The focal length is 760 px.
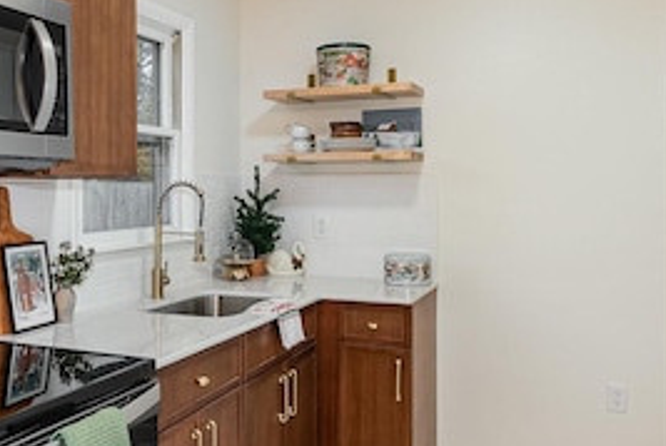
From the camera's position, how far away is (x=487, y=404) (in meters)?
3.73

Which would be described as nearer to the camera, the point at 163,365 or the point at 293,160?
the point at 163,365

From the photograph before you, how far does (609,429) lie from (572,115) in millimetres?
1367

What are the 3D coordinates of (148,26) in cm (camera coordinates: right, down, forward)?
(-81, -86, 324)

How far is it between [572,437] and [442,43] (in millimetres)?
1862

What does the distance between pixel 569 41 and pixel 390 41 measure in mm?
783

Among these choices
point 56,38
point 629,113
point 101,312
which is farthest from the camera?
point 629,113

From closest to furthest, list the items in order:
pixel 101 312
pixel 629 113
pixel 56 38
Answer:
1. pixel 56 38
2. pixel 101 312
3. pixel 629 113

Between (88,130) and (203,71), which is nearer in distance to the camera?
(88,130)

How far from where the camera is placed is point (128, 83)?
7.90 ft

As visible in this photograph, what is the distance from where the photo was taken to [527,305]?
3.65 metres

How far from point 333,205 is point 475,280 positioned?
759 millimetres

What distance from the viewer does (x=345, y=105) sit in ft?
12.6

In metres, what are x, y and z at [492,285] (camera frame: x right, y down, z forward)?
(0.70, 0.28, 3.69)

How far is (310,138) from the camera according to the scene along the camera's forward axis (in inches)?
149

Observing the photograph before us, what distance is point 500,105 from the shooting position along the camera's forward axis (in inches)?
144

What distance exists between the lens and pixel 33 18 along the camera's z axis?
1802 millimetres

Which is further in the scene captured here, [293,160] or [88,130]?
[293,160]

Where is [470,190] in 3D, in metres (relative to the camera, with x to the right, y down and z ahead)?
(0.61, -0.15, 3.70)

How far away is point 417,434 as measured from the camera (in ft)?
10.8

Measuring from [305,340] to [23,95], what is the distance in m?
1.68

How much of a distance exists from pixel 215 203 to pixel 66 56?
6.02ft

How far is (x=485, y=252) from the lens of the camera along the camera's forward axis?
3.70m
